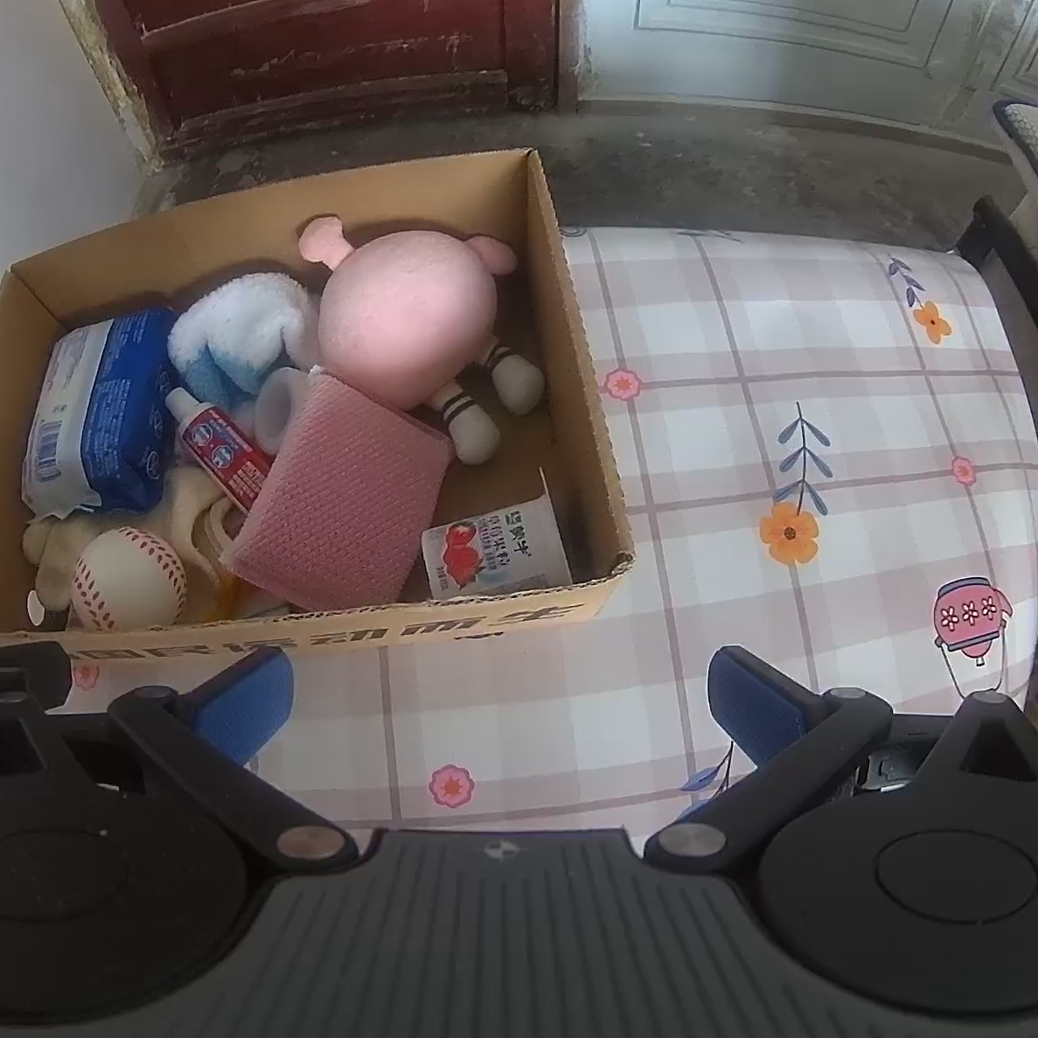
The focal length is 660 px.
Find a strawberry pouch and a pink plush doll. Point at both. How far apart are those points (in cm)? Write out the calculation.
Strawberry pouch: pixel (493, 556), depth ≈ 27.8 cm
Pink plush doll: pixel (407, 322), depth ≈ 29.8 cm
Difference in the image plane ≈ 11.5 cm
Depth difference = 29.8 − 27.8 = 2.0 cm
Straight-line distance = √(difference in the image plane² + depth difference²) = √(11.5² + 2.0²) = 11.7 cm
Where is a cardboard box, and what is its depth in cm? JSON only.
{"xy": [578, 356], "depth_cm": 24.4}
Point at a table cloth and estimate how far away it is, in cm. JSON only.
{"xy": [812, 442], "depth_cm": 34.8}
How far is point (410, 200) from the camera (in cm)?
30.8
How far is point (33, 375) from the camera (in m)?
0.30
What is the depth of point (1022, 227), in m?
0.48
